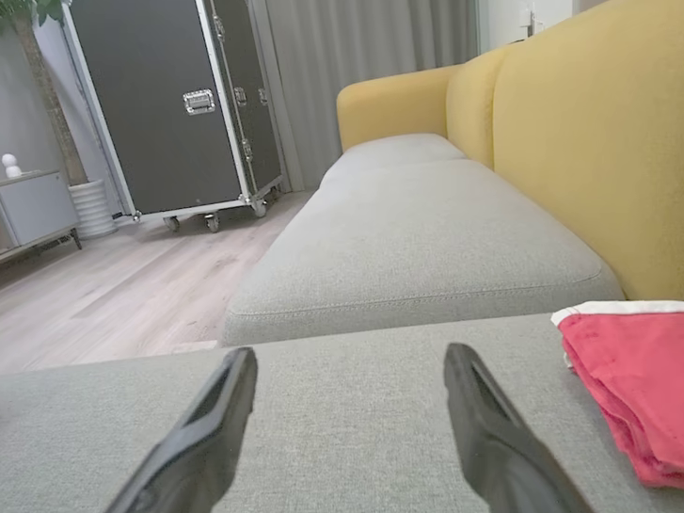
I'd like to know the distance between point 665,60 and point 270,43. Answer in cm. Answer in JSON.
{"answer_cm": 328.3}

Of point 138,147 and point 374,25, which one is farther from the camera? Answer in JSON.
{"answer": "point 374,25"}

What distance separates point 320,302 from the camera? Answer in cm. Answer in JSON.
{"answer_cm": 62.7}

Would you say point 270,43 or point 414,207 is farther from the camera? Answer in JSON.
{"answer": "point 270,43"}

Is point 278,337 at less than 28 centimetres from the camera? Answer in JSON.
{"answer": false}

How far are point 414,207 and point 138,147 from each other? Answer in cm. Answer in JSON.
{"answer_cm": 215.0}

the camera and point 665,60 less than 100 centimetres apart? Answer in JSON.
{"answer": true}

